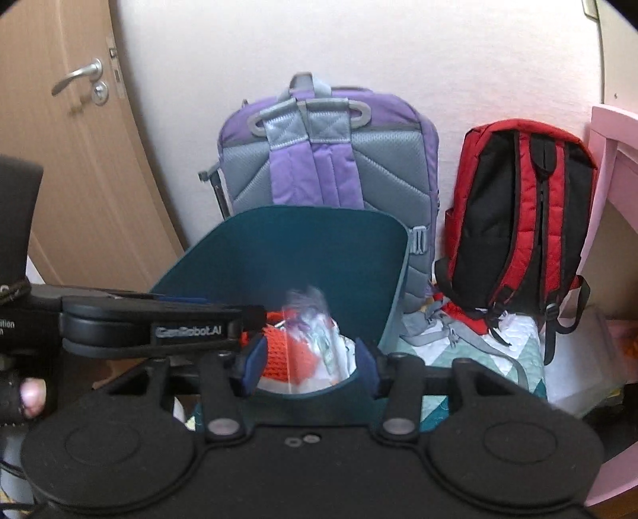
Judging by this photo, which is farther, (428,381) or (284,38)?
(284,38)

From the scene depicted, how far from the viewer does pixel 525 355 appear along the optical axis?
402mm

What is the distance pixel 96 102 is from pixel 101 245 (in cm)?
41.6

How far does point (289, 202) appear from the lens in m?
0.358

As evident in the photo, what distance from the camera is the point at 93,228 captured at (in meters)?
0.656

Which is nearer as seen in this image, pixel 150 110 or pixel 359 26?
pixel 359 26

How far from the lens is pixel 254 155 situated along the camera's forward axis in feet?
1.188

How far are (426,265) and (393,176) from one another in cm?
15.3

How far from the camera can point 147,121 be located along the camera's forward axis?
530mm

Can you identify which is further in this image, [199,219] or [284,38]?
[199,219]

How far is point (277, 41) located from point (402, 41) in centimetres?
20.7

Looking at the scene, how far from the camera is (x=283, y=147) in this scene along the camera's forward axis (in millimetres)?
335

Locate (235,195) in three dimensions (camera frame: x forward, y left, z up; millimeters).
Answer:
(408, 118, 110)

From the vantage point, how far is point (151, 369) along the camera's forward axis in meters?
0.076

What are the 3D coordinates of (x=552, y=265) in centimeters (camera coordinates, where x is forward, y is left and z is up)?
(37.2, -38.4, 1.1)

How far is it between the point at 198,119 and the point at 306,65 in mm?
246

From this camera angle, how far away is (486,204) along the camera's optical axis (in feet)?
1.298

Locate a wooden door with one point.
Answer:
[60,160]
